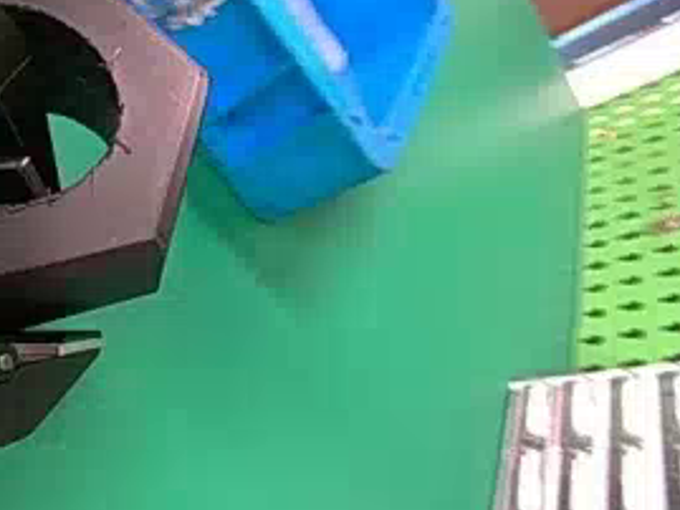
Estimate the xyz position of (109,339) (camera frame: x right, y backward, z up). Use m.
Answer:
(-0.115, -0.267, -0.042)

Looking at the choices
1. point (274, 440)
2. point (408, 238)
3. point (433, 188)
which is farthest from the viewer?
point (433, 188)

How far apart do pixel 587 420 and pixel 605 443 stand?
0.090 ft

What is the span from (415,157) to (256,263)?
0.891ft

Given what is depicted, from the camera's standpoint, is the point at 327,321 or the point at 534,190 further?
the point at 534,190

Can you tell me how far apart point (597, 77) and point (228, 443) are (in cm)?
150.4

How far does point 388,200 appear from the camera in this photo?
1.667 feet

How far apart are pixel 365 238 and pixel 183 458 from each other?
0.24 m

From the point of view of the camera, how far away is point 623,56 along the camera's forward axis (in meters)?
1.47

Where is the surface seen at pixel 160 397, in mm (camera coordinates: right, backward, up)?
(-94, -280, -75)

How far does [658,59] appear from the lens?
1.37 metres

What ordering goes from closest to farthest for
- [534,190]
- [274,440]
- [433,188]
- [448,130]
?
1. [274,440]
2. [433,188]
3. [448,130]
4. [534,190]

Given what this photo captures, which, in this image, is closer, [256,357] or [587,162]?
[256,357]

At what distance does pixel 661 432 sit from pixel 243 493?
36.0 centimetres

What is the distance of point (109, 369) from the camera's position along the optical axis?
262 mm

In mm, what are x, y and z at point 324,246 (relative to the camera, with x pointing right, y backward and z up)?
(-12, -419, 6)

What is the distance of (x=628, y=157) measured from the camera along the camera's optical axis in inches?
39.68

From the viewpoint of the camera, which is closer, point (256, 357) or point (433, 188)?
point (256, 357)

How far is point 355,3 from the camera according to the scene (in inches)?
18.35

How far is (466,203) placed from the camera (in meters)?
0.63

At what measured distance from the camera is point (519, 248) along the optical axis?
720 mm

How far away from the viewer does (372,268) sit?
46.0 centimetres

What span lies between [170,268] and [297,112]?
114mm
